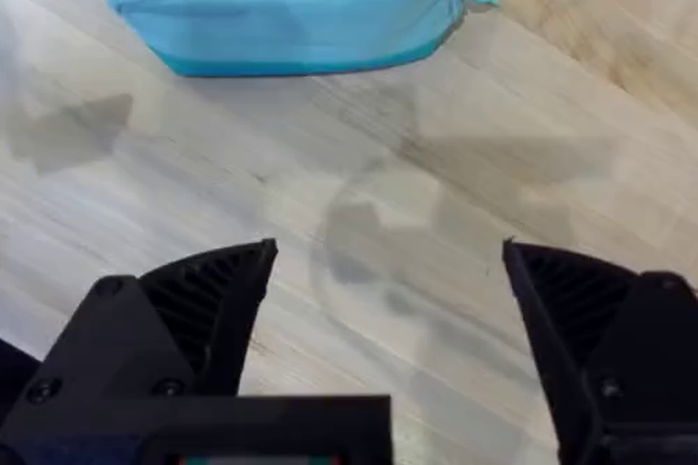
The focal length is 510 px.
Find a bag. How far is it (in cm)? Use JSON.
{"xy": [229, 20], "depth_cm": 32.5}
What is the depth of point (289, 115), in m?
0.409
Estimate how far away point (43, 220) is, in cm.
42.5
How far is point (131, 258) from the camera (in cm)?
42.8
